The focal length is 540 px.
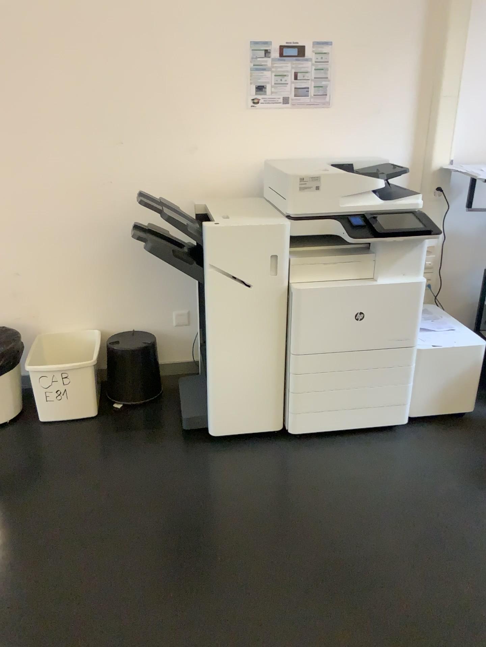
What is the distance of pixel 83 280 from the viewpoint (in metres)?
2.79

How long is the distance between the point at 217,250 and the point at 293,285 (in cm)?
34

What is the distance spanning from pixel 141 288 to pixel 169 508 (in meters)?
1.23

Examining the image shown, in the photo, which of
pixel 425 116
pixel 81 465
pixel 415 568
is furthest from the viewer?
pixel 425 116

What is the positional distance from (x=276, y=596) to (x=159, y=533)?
48 cm

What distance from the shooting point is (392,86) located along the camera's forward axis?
107 inches

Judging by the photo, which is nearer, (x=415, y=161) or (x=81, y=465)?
(x=81, y=465)

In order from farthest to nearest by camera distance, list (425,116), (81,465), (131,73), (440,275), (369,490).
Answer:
(440,275), (425,116), (131,73), (81,465), (369,490)

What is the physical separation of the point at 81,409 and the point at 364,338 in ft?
4.58

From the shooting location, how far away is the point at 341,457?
7.75ft

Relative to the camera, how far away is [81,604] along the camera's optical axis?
1669 millimetres

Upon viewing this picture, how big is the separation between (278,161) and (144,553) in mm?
1681

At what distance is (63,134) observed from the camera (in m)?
2.51

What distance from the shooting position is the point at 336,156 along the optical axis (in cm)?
278

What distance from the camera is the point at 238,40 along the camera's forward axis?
2510 mm

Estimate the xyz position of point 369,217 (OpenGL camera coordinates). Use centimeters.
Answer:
(53, 41, -223)

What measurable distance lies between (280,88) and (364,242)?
929mm

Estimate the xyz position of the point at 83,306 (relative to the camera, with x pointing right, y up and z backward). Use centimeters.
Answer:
(-84, 6, -284)

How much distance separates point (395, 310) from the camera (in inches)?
90.8

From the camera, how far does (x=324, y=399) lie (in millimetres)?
2426

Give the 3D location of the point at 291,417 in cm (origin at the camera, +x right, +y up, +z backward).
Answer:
(22, -46, -245)

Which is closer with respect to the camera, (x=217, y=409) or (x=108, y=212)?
(x=217, y=409)

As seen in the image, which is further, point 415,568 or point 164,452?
point 164,452
